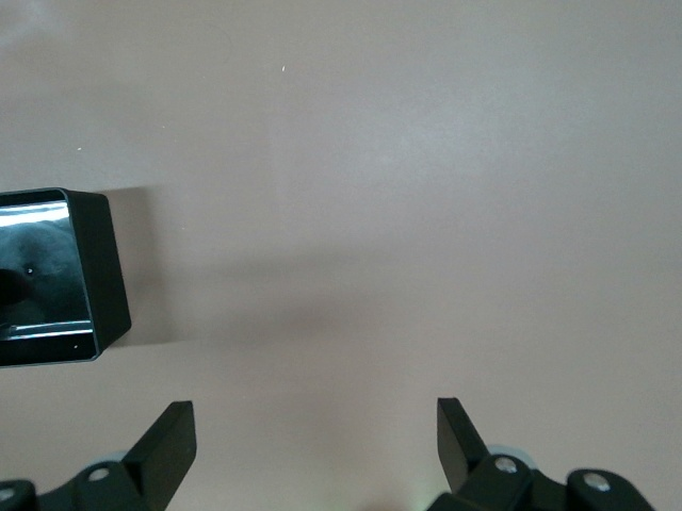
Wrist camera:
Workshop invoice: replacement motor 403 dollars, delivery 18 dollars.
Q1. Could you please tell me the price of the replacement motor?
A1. 403 dollars

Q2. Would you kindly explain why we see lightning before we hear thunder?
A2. Light travels much faster than sound, so it reaches us first.

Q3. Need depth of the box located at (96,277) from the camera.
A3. 576 mm

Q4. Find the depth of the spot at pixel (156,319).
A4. 667 mm

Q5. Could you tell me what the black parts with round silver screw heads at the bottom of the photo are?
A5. Gripper fingers

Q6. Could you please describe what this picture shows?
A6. A dark, open, box-like object sits at the left edge of a plain, pale surface, with two black gripper fingers visible along the bottom.

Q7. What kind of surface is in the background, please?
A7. A plain, smooth greyish-beige surface

